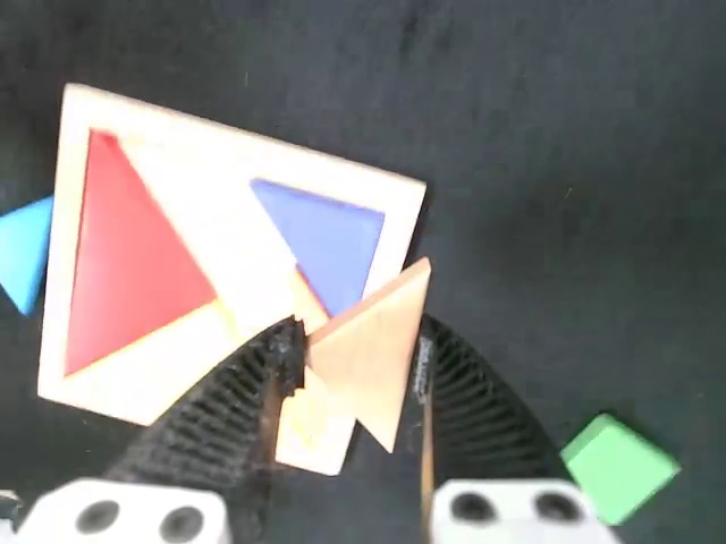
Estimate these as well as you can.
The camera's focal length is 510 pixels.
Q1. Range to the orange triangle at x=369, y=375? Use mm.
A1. About 126 millimeters.

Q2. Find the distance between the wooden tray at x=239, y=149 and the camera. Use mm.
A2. About 173 millimeters.

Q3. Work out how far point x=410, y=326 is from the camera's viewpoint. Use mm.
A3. About 122 millimeters.

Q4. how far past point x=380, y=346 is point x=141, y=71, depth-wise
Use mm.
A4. About 48 millimeters.

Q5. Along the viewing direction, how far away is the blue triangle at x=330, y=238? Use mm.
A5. About 178 millimeters.

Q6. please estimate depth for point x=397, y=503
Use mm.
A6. About 223 millimeters.

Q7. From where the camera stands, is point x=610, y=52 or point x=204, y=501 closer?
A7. Point x=204, y=501.

